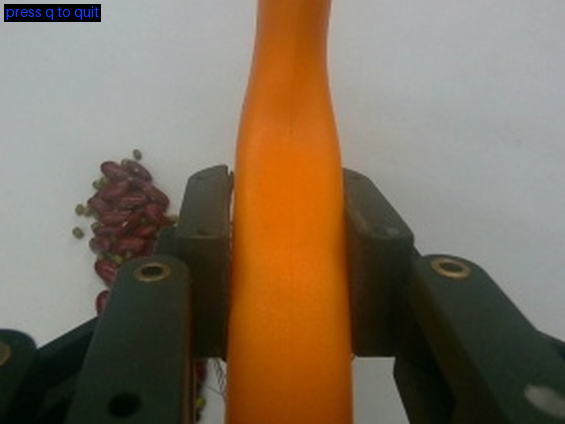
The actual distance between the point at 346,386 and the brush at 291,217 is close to 3.0 centimetres.
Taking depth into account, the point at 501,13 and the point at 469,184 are 11.9 centimetres apart.
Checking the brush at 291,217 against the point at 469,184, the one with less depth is the brush at 291,217.
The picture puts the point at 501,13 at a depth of 26.1 centimetres.
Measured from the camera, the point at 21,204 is 20.6 centimetres away.
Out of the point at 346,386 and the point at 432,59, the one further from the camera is the point at 432,59.
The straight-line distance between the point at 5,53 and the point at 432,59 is 25.0 centimetres.
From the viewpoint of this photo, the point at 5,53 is 25.0 centimetres away.
